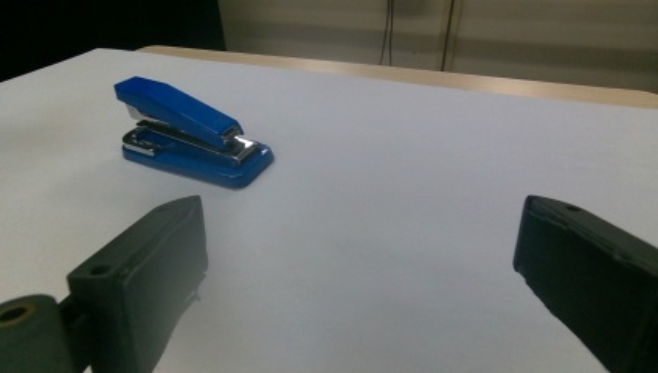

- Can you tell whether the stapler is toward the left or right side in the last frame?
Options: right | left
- left
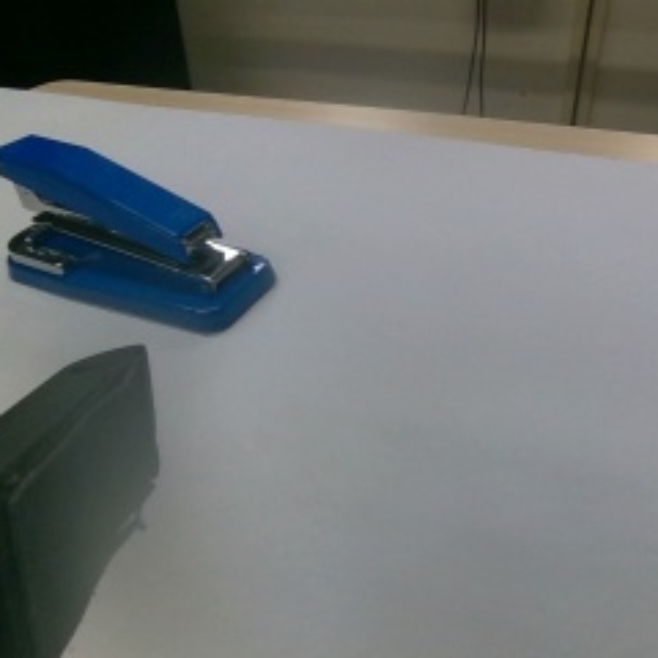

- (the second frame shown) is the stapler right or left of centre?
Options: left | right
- left
